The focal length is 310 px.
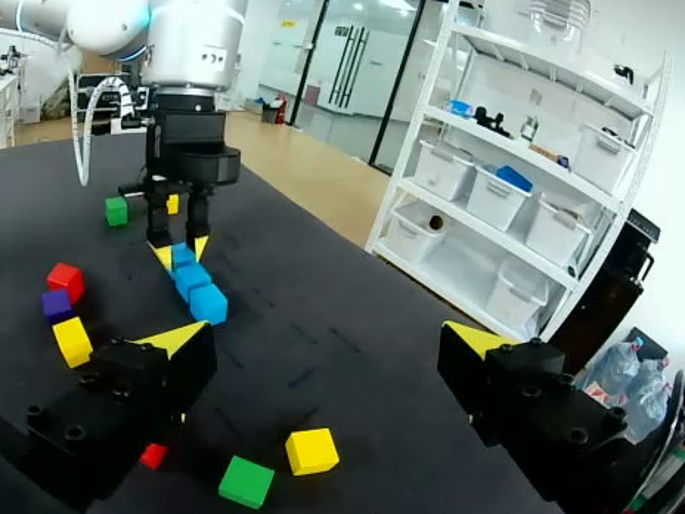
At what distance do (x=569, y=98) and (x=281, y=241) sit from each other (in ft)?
5.852

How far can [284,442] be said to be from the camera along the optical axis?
8.81 inches

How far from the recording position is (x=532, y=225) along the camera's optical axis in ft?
4.129

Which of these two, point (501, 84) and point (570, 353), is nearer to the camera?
point (570, 353)

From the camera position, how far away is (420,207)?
173.9 centimetres

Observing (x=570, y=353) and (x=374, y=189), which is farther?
(x=374, y=189)

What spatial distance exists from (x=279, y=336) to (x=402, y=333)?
0.503ft

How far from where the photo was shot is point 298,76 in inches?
149.01

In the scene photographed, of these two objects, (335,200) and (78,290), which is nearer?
(78,290)

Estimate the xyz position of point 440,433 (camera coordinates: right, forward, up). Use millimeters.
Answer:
(97, 267, -180)

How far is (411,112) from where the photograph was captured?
3.117 m

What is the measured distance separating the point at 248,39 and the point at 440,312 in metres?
4.616

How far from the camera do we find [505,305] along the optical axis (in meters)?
1.433

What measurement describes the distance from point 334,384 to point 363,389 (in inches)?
1.20

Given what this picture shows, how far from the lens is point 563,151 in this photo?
4.490 feet

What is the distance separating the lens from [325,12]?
318.1 centimetres

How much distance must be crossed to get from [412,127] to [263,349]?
1452 millimetres

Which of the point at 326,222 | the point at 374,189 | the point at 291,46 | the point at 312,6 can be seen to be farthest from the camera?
the point at 291,46

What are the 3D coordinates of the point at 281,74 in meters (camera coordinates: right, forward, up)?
(-0.905, 3.951, 2.650)

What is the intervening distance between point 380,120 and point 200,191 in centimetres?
349.2

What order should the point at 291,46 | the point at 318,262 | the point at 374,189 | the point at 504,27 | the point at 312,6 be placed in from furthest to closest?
the point at 291,46 → the point at 312,6 → the point at 374,189 → the point at 504,27 → the point at 318,262

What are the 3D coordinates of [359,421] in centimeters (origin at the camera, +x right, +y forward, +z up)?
(1.6, 26.2, -15.4)

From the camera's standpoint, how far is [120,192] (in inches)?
9.72
